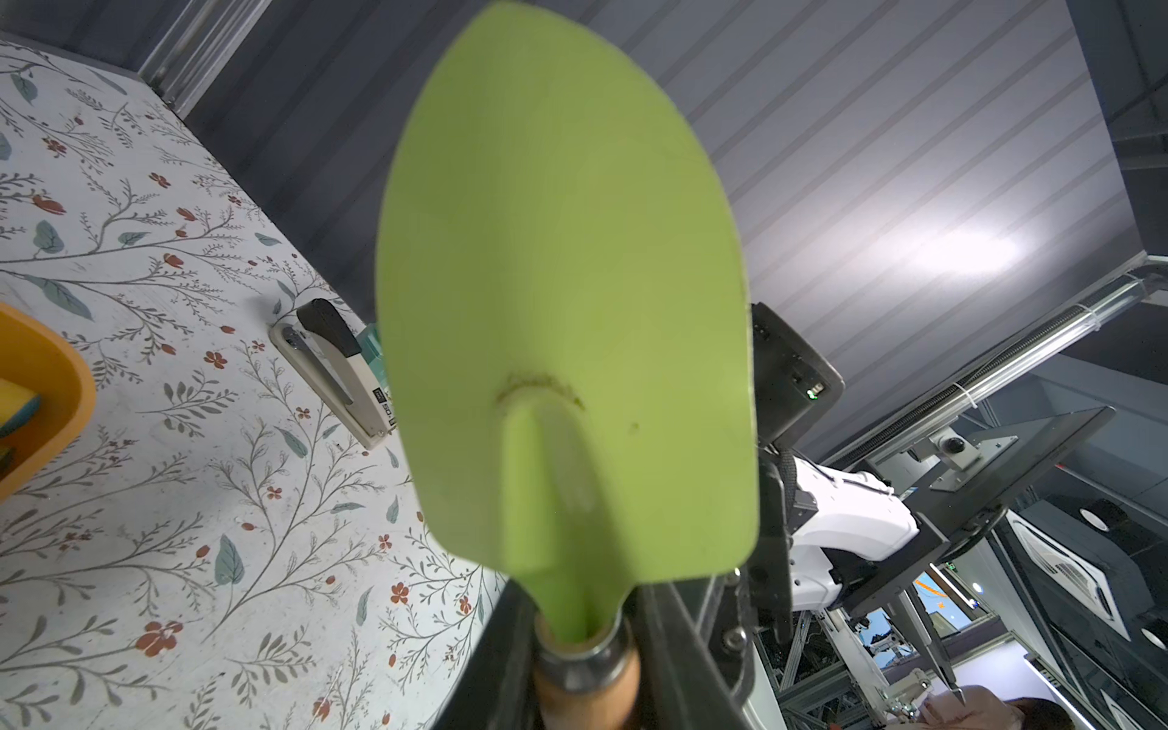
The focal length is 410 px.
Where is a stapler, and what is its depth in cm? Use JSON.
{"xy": [354, 396], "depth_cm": 42.4}
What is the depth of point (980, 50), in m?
0.524
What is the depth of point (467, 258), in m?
0.062
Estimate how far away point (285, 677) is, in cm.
26.3
